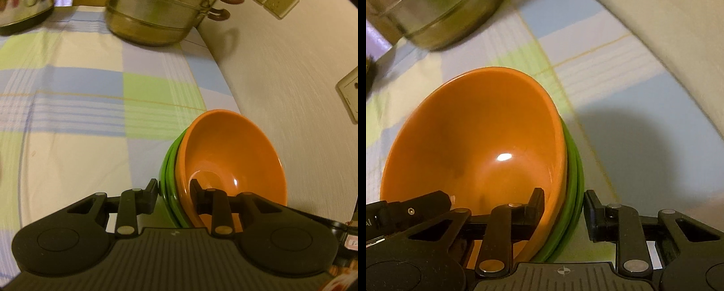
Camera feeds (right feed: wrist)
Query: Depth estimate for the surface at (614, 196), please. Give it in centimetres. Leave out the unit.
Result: 21.5
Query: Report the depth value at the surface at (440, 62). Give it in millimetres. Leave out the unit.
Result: 421
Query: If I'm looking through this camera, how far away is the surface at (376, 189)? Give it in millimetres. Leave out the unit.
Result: 355
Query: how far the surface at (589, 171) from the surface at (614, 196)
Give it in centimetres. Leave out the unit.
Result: 3.6
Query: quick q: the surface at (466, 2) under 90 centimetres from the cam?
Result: yes
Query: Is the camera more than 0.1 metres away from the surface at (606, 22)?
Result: yes
